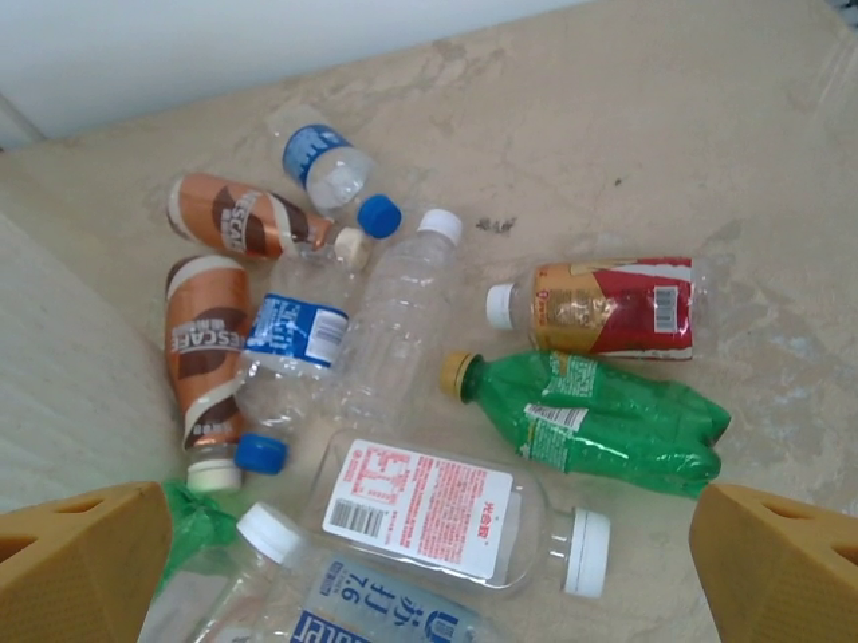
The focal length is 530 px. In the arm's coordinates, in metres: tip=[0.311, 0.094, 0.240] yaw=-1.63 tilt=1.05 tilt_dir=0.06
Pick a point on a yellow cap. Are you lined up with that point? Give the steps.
Yellow cap: at (456, 375)
Going straight down, the gripper lands at: (524, 605)
Gap right in the image: about -0.027 m
Gap up in the image: about 0.123 m
Image right, in the arm's axes = (cos(yaw), sin(yaw)) = (cos(-1.63), sin(-1.63)) = (-0.059, -0.998)
Image up, in the arm's axes = (-sin(yaw), cos(yaw)) = (0.998, -0.059)
Move = gap right * image right + gap up * image up = -0.027 * (-0.059, -0.998) + 0.123 * (0.998, -0.059) = (0.124, 0.020) m
Goal = tip + move = (0.311, 0.094) + (0.124, 0.020) = (0.435, 0.114) m
Distance to move = sqrt(0.124^2 + 0.020^2) = 0.126 m
Lined up (within 0.02 m)? 0.126 >= 0.02, so no
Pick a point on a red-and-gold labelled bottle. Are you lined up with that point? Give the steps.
Red-and-gold labelled bottle: at (610, 306)
Going straight down, the gripper lands at: (524, 605)
Gap right in the image: about 0.066 m
Gap up in the image: about 0.143 m
Image right, in the arm's axes = (cos(yaw), sin(yaw)) = (cos(-1.63), sin(-1.63)) = (-0.059, -0.998)
Image up, in the arm's axes = (-sin(yaw), cos(yaw)) = (0.998, -0.059)
Move = gap right * image right + gap up * image up = 0.066 * (-0.059, -0.998) + 0.143 * (0.998, -0.059) = (0.139, -0.074) m
Goal = tip + move = (0.311, 0.094) + (0.139, -0.074) = (0.450, 0.020) m
Distance to move = sqrt(0.139^2 + (-0.074)^2) = 0.157 m
Lined up (within 0.02 m)? 0.157 >= 0.02, so no
